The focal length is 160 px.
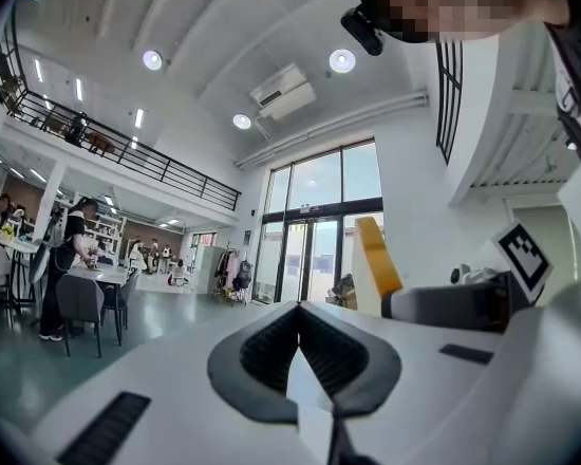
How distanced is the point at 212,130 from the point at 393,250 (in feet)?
20.852

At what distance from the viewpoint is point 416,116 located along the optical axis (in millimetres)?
2483

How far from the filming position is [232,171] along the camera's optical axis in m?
5.484

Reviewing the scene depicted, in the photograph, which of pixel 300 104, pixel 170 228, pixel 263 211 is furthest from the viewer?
pixel 170 228

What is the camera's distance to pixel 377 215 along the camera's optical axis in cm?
304.0

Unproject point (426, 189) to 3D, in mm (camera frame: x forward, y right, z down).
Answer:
(2287, 2438, -745)

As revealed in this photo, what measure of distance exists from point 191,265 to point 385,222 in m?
7.862

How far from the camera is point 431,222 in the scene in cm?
216.8

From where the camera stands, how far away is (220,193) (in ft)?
16.723

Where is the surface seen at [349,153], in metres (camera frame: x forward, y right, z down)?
(3.737, 1.530, -2.047)

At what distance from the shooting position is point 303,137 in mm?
3998

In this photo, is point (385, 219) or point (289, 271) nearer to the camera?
point (385, 219)

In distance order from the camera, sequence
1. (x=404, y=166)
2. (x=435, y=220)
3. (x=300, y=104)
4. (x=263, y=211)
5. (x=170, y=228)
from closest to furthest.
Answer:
(x=435, y=220) < (x=404, y=166) < (x=300, y=104) < (x=263, y=211) < (x=170, y=228)

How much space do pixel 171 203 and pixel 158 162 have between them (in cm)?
127.8

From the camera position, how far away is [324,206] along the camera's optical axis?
378.1cm

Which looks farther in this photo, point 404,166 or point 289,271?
point 289,271

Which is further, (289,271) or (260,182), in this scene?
(260,182)

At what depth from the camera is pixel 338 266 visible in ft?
10.803

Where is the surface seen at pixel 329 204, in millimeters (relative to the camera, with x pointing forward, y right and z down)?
(3720, 925, -670)

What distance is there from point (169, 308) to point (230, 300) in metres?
1.738

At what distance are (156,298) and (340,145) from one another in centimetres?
607.5

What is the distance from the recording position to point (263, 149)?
4669 millimetres

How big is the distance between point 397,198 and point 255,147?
5.180 metres
